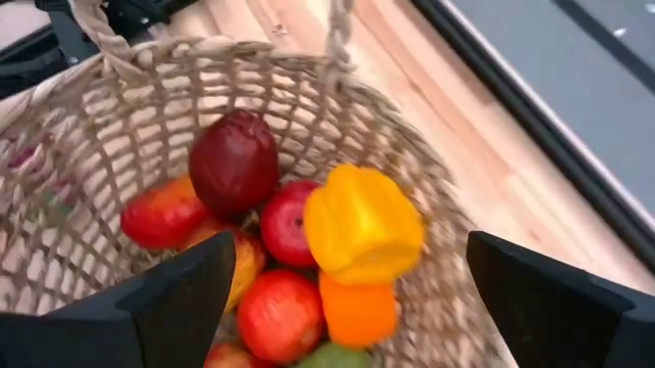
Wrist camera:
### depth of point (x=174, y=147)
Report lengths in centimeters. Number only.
30.5

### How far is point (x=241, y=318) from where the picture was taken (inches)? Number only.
10.5

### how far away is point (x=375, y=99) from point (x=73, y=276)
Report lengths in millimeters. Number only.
304

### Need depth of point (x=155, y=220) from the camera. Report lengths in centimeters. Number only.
30.1

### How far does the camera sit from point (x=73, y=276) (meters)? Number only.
0.293

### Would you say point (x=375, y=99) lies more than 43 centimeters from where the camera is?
no

